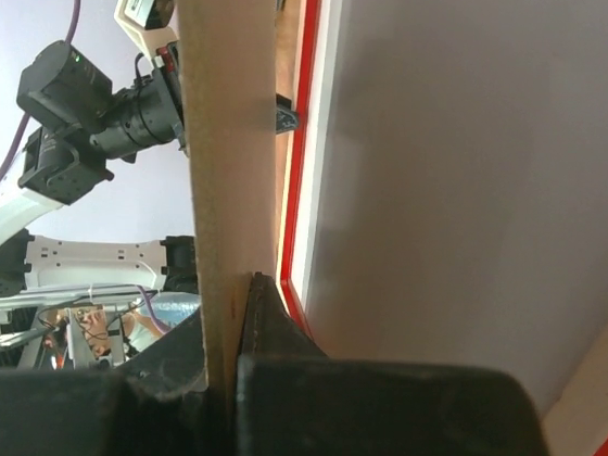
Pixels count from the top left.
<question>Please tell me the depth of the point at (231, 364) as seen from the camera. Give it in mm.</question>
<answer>82 mm</answer>
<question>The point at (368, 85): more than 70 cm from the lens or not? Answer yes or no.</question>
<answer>no</answer>
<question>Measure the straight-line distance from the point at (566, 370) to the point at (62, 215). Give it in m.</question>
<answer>1.001 m</answer>
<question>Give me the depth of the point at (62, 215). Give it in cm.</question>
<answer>95.5 cm</answer>
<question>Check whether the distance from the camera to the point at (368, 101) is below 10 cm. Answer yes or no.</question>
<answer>no</answer>
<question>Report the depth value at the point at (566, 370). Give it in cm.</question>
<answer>16.3 cm</answer>
